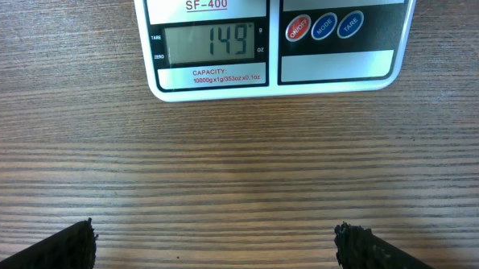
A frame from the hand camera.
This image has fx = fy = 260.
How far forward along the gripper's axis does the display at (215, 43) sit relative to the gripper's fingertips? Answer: about 8.9 centimeters
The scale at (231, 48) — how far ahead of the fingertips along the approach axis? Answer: about 8.9 centimeters
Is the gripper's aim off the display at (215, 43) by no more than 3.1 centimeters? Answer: nope
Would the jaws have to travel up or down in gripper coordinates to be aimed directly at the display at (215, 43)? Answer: up
